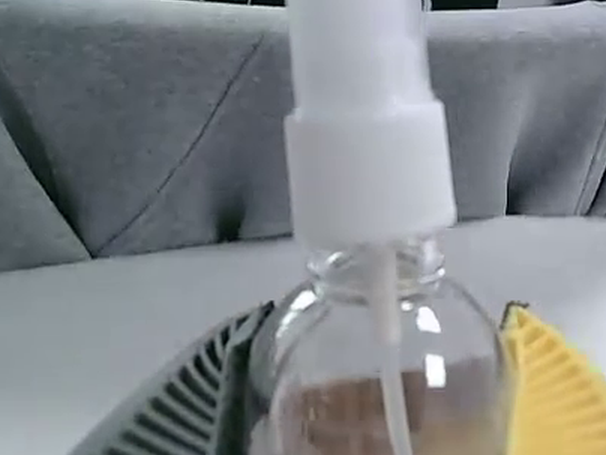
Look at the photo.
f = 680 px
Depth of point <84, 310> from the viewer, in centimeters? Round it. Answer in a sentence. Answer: The camera is separated from point <84, 310> by 43 cm.
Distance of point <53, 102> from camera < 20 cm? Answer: no
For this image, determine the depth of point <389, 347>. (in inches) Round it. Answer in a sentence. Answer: The z-distance from the camera to point <389, 347> is 4 in.
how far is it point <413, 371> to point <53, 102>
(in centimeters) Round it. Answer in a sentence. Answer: The direct distance between point <413, 371> and point <53, 102> works out to 34 cm.
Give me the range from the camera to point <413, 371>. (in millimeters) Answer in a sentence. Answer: The depth of point <413, 371> is 98 mm.
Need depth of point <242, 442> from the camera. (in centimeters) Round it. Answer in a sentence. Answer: The estimated depth of point <242, 442> from the camera is 10 cm.
